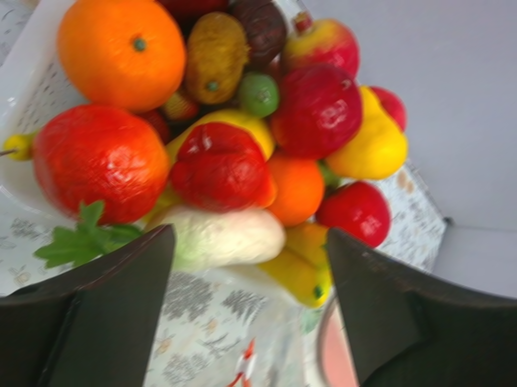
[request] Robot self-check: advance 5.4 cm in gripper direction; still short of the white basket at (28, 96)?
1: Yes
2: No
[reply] 1
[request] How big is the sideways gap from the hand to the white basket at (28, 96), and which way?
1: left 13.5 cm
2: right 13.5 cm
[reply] 1
